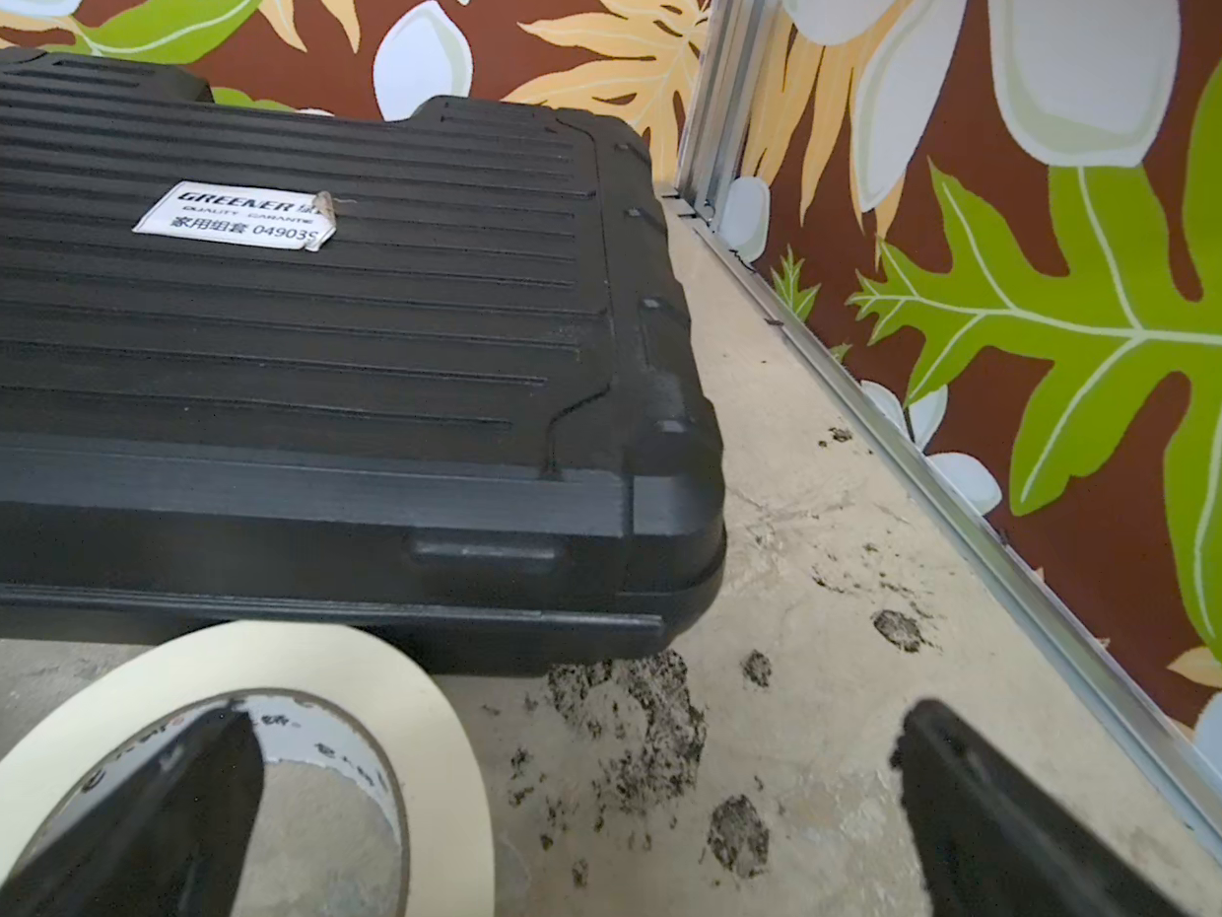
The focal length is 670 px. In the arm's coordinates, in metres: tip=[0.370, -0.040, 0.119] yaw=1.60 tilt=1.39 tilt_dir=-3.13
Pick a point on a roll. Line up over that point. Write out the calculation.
Roll: pixel (446, 758)
Spot straight below the gripper: (552, 833)
Offset right in the picture ≈ -0.023 m
Offset up in the picture ≈ 0.028 m
Picture right, in the arm's axes = (cos(yaw), sin(yaw)) = (cos(1.60), sin(1.60)) = (-0.029, 1.000)
Picture up, in the arm's axes = (-sin(yaw), cos(yaw)) = (-1.000, -0.029)
Move = offset right × picture right + offset up × picture up = -0.023 × (-0.029, 1.000) + 0.028 × (-1.000, -0.029) = (-0.027, -0.024) m
New position = tip + move = (0.370, -0.040) + (-0.027, -0.024) = (0.343, -0.064) m
Length of the move = √((-0.027)² + (-0.024)²) = 0.036 m
Already lined up (within 0.02 m)? 0.036 ≥ 0.02, so no
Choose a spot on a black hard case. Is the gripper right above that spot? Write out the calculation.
Black hard case: pixel (138, 347)
Spot straight below the gripper: (552, 833)
Offset right in the picture ≈ -0.123 m
Offset up in the picture ≈ 0.108 m
Picture right, in the arm's axes = (cos(yaw), sin(yaw)) = (cos(1.60), sin(1.60)) = (-0.029, 1.000)
Picture up, in the arm's axes = (-sin(yaw), cos(yaw)) = (-1.000, -0.029)
Move = offset right × picture right + offset up × picture up = -0.123 × (-0.029, 1.000) + 0.108 × (-1.000, -0.029) = (-0.104, -0.126) m
New position = tip + move = (0.370, -0.040) + (-0.104, -0.126) = (0.266, -0.166) m
Length of the move = √((-0.104)² + (-0.126)²) = 0.163 m
Lined up (within 0.02 m)? 0.163 ≥ 0.02, so no
